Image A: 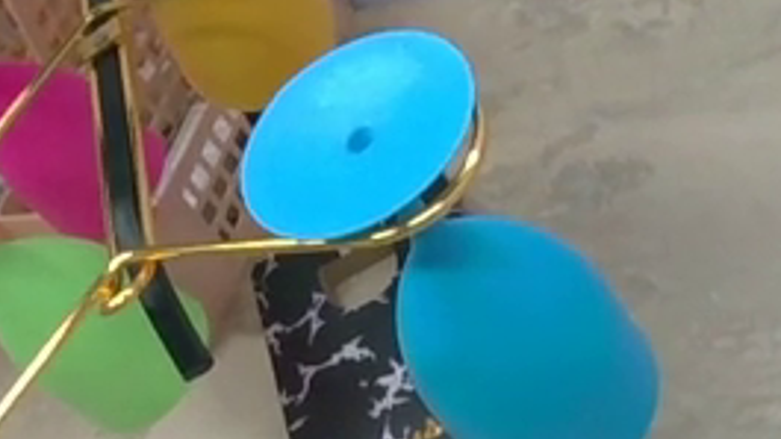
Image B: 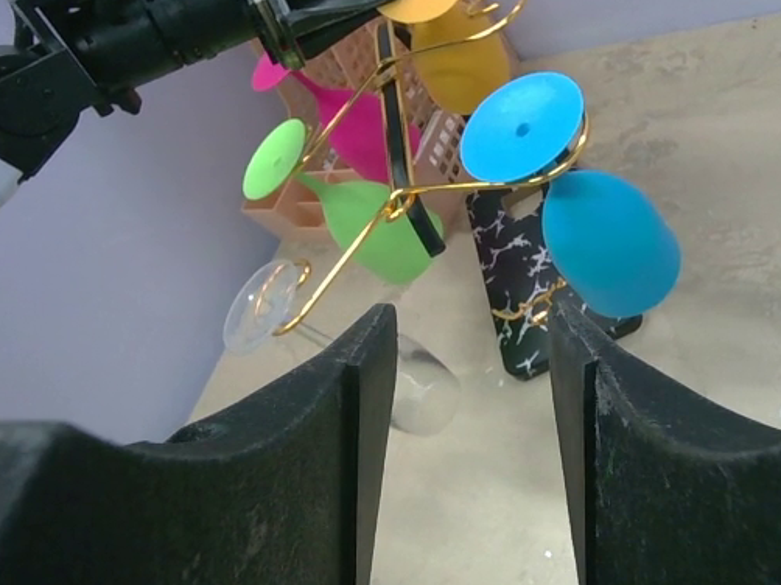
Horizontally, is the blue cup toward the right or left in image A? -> Right.
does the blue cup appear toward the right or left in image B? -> Right.
